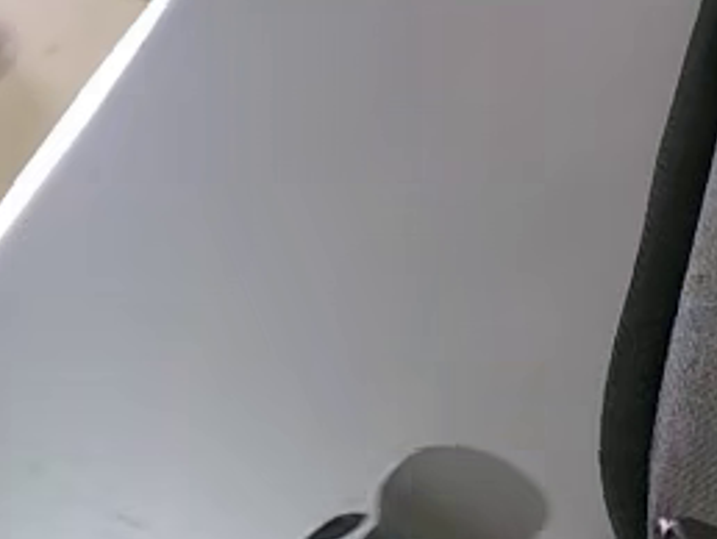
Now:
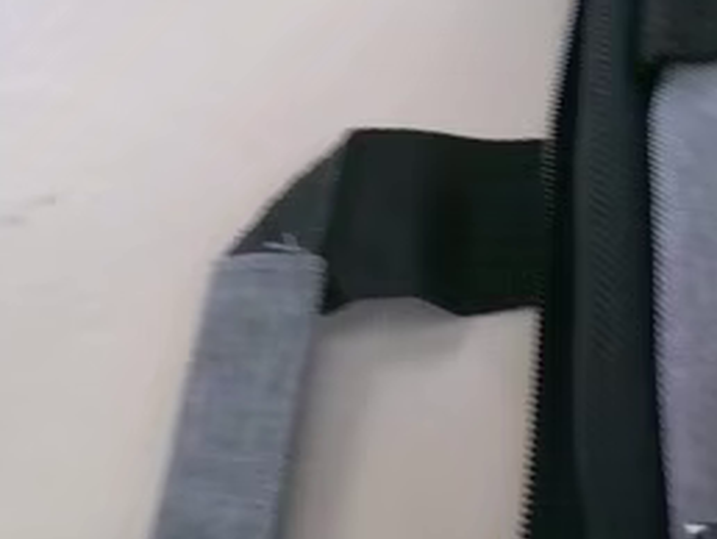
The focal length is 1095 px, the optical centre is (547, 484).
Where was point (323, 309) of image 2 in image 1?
out of view
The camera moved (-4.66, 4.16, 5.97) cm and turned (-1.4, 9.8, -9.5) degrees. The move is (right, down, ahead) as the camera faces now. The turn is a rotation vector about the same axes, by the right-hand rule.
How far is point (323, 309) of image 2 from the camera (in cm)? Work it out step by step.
Match in image 1: out of view, so can't triangulate
Depth: about 14.5 cm
